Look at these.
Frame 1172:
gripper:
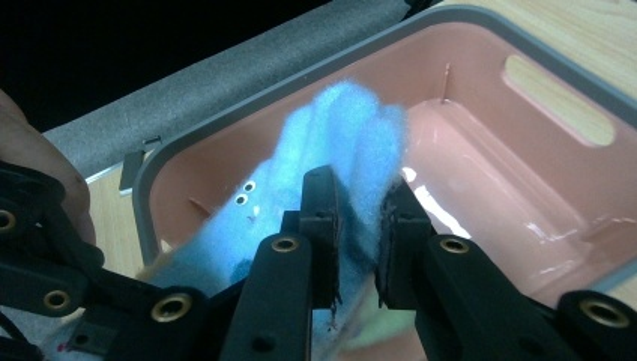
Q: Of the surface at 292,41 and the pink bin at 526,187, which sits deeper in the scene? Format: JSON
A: {"value": "surface at 292,41"}
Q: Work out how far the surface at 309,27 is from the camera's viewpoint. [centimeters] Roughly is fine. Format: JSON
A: {"value_cm": 114}
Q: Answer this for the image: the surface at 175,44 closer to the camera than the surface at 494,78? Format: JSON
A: {"value": false}
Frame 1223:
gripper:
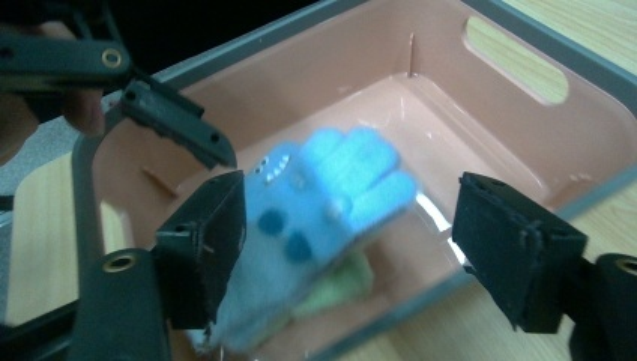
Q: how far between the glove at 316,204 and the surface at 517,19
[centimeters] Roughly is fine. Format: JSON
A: {"value_cm": 15}
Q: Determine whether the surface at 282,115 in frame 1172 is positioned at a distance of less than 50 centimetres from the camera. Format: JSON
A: {"value": true}
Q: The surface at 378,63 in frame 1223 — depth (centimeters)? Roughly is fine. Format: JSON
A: {"value_cm": 28}
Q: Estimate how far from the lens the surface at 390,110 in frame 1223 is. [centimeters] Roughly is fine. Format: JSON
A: {"value_cm": 27}
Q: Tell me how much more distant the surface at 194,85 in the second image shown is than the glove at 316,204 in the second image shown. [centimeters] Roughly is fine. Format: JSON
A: {"value_cm": 6}
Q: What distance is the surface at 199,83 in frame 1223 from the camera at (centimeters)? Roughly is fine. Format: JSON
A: {"value_cm": 22}
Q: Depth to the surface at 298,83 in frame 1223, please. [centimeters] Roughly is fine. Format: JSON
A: {"value_cm": 26}
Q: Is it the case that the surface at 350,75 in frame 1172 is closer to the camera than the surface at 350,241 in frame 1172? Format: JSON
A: {"value": false}
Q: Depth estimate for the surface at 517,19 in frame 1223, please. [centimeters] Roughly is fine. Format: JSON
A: {"value_cm": 18}
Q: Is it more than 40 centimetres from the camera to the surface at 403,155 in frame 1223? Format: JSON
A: {"value": false}
